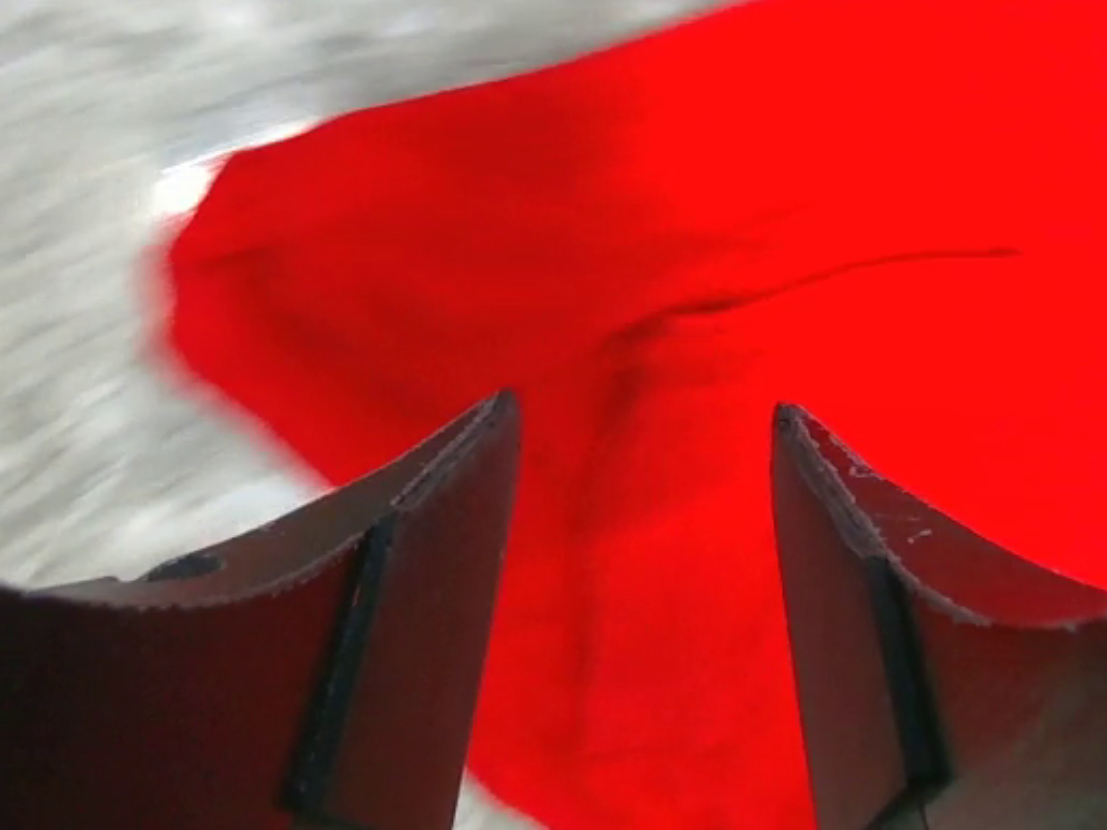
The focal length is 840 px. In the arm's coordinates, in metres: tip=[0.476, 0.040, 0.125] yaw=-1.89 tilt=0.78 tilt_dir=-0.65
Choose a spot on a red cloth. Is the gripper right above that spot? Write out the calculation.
Red cloth: pixel (1002, 194)
Spot straight below the gripper: (547, 324)
Gap right in the image ≈ 0.155 m
Gap up in the image ≈ 0.040 m
Image right, in the arm's axes = (cos(yaw), sin(yaw)) = (cos(-1.89), sin(-1.89)) = (-0.314, -0.949)
Image up, in the arm's axes = (-sin(yaw), cos(yaw)) = (0.949, -0.314)
Move = gap right × image right + gap up × image up = 0.155 × (-0.314, -0.949) + 0.040 × (0.949, -0.314) = (-0.011, -0.160) m
New position = tip + move = (0.476, 0.040) + (-0.011, -0.160) = (0.465, -0.120) m
Length of the move = √((-0.011)² + (-0.160)²) = 0.160 m
Lined up (within 0.02 m)? 0.160 ≥ 0.02, so no
